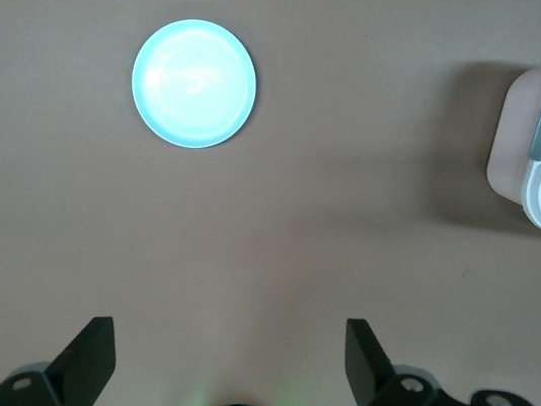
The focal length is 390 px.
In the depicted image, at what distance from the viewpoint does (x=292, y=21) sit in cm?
57.3

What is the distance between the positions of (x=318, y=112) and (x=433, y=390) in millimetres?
535

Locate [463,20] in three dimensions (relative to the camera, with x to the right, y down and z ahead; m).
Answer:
(0.284, -0.269, 0.579)

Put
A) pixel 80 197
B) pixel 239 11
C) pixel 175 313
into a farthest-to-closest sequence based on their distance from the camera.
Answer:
1. pixel 175 313
2. pixel 80 197
3. pixel 239 11

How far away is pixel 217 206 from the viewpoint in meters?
0.64

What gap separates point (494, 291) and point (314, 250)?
1.044 feet

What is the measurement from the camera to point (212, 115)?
1.959ft

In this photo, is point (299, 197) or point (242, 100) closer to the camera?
point (242, 100)

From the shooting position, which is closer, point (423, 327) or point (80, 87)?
point (80, 87)

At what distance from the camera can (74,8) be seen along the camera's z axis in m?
0.56

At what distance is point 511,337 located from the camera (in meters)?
0.71

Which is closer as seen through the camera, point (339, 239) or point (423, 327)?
point (339, 239)

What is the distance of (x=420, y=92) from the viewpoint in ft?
1.98

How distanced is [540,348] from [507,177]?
0.36 metres

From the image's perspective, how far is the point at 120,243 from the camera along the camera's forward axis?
648mm

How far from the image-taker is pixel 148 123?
58.6 cm

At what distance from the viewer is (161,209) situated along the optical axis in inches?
25.03

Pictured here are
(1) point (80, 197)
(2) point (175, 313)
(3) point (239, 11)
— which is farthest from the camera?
(2) point (175, 313)

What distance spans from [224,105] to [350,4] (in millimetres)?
236

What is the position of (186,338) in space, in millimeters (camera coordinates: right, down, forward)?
(-148, 240, 693)

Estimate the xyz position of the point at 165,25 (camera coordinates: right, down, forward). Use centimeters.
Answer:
(-15.6, -26.4, 57.0)

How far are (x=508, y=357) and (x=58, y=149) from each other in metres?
0.85

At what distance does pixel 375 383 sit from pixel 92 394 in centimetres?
9.2
